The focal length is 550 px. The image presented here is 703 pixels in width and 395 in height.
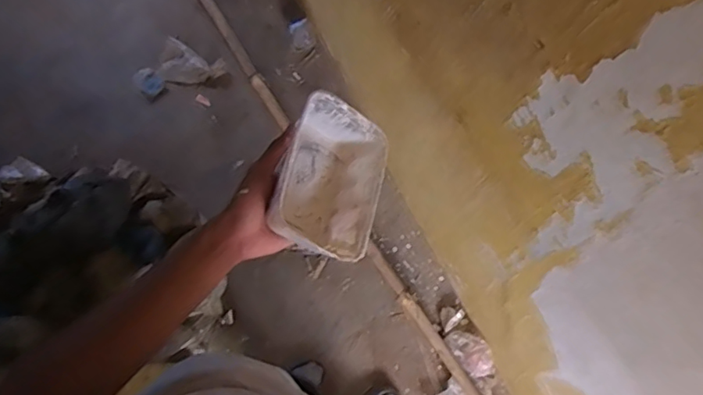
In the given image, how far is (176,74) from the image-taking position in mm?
1682

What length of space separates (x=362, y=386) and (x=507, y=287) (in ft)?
1.787

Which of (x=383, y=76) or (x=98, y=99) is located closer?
(x=383, y=76)

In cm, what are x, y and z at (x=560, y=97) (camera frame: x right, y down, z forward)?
(27.8, -13.4, 72.6)

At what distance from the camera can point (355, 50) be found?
142.4 cm

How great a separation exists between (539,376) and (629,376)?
37.9 centimetres

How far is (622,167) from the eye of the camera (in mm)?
669

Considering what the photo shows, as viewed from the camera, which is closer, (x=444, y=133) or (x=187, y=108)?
(x=444, y=133)

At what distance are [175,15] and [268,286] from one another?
91.6 centimetres

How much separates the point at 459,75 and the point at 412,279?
2.520 feet

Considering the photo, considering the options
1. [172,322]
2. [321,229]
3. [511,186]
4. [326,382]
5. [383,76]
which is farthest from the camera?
[326,382]

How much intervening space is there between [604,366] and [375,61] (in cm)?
82.2

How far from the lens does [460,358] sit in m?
1.510

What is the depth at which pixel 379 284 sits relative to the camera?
5.127 ft

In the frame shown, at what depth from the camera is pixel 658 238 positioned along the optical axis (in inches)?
26.33

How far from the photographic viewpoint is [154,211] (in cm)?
150.1

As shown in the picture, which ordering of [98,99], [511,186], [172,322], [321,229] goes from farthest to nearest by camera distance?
[98,99] > [511,186] > [321,229] > [172,322]

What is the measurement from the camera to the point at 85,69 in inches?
66.32

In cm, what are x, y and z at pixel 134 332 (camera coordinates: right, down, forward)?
(-20.5, 12.7, 52.3)

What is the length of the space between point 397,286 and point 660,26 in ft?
3.730

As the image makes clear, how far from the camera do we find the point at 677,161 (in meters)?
0.584

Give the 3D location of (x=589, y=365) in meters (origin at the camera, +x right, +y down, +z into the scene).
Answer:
(0.429, 0.303, 0.990)
